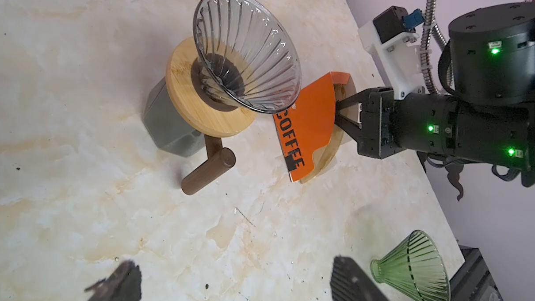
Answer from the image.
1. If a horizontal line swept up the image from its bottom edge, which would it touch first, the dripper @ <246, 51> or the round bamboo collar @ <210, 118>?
The round bamboo collar.
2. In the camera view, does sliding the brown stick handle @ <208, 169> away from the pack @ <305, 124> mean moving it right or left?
Left.
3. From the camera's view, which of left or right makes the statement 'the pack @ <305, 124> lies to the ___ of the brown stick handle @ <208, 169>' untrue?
Left.
